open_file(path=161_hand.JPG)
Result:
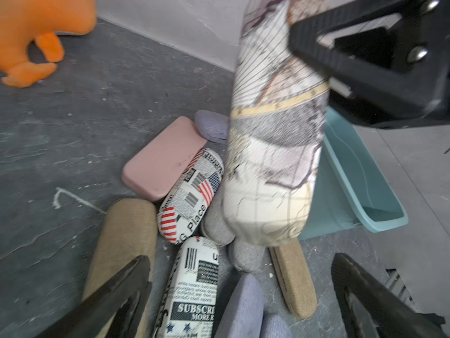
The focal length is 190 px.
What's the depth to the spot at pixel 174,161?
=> 319 mm.
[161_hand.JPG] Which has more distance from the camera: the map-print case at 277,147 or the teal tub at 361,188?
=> The teal tub.
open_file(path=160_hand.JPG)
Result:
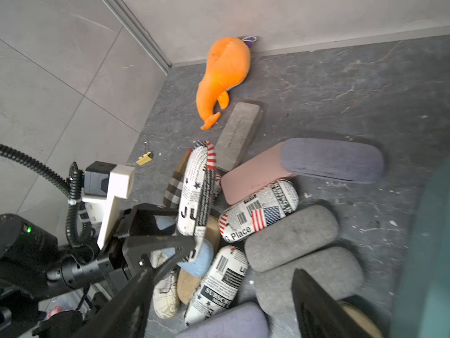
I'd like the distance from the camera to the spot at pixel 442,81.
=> 320 mm.
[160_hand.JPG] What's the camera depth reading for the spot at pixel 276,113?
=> 448 mm.
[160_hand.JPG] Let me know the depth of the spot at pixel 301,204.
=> 353 mm.
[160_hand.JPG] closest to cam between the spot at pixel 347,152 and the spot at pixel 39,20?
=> The spot at pixel 347,152.
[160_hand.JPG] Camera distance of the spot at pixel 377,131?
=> 338 mm.
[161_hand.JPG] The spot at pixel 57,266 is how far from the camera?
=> 222 mm.
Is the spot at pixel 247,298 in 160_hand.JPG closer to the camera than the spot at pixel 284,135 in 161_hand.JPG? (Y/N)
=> N.
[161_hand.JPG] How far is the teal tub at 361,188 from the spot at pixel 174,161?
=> 438 mm.
